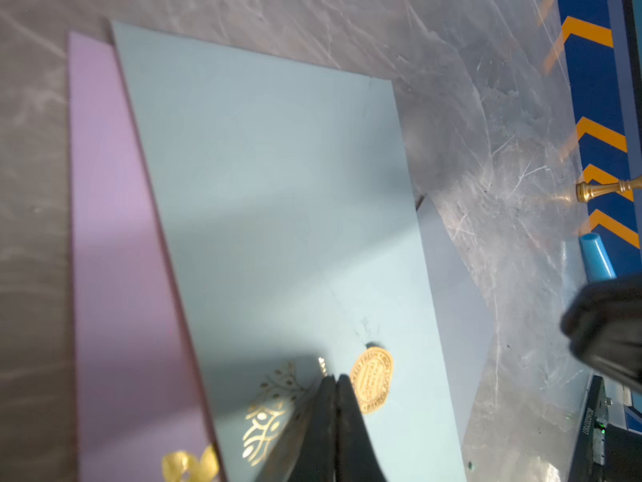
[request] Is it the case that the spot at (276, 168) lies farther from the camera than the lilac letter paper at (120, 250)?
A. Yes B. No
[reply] A.
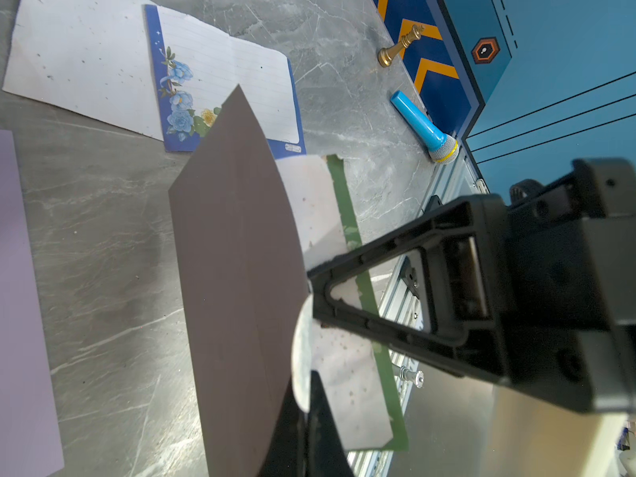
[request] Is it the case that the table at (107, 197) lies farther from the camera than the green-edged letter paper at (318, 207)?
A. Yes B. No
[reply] A.
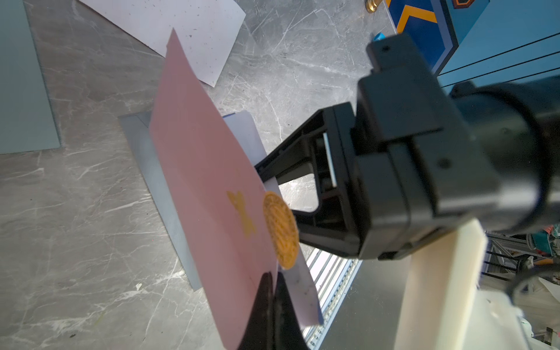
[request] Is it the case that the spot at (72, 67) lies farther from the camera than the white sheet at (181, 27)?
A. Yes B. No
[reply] B.
